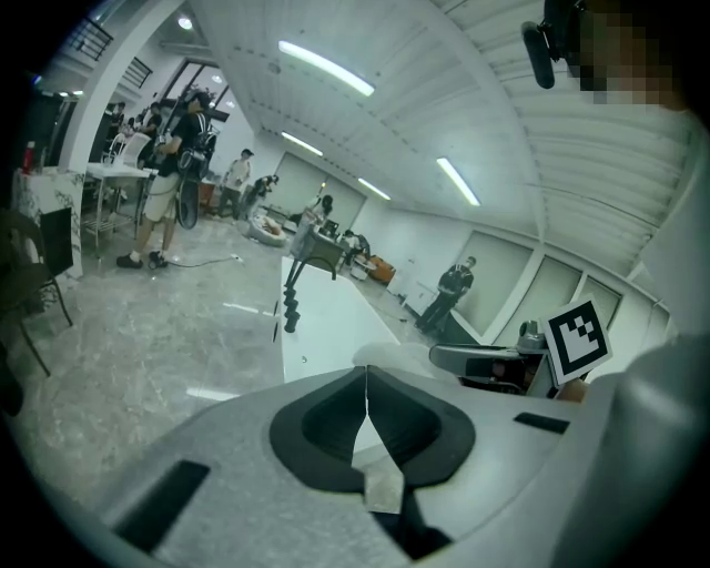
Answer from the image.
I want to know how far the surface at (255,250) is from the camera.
2.646 meters
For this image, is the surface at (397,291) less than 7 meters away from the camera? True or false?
true
